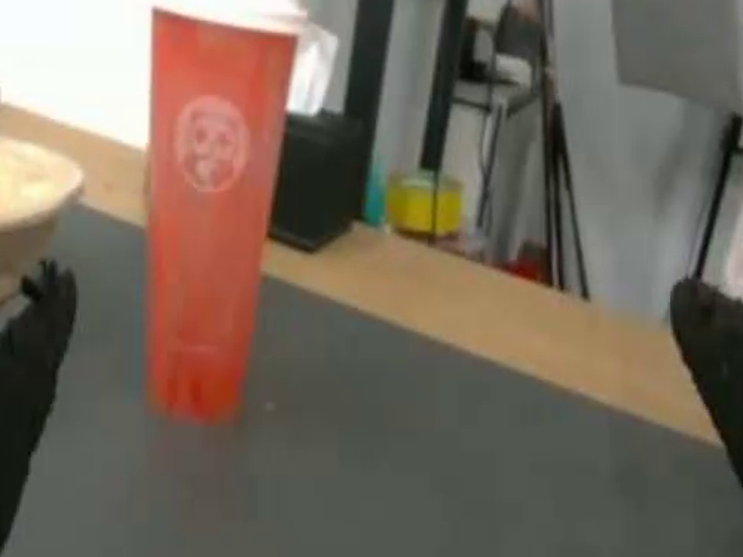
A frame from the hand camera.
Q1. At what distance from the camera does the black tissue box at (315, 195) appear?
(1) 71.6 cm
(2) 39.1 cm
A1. 1

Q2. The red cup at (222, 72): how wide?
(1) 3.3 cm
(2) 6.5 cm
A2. 2

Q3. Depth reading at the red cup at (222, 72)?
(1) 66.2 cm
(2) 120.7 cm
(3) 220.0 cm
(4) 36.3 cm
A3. 4

